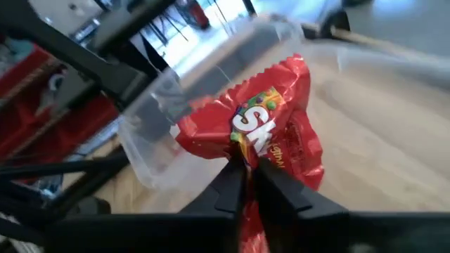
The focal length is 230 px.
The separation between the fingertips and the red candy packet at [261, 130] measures 0.8in.
